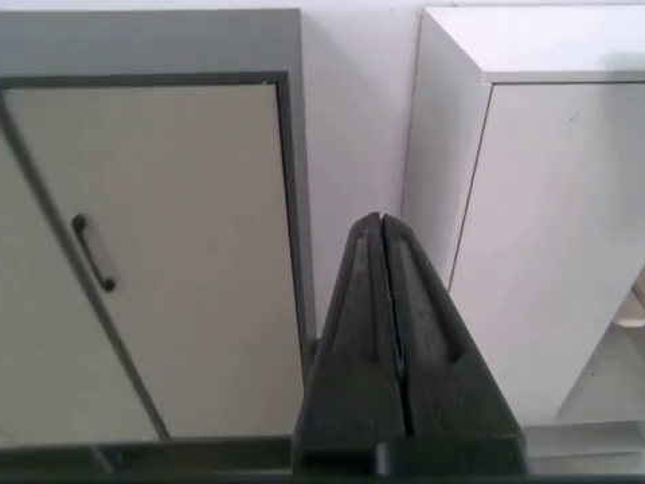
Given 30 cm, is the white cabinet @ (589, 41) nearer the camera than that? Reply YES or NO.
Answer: NO
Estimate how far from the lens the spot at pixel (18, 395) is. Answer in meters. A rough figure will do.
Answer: Roughly 0.63 m.
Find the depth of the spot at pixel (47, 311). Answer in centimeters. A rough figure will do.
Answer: Estimated at 52 cm.
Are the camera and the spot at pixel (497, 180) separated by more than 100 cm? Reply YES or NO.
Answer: NO
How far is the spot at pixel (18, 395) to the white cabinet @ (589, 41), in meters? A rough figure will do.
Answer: Straight line: 0.83 m.
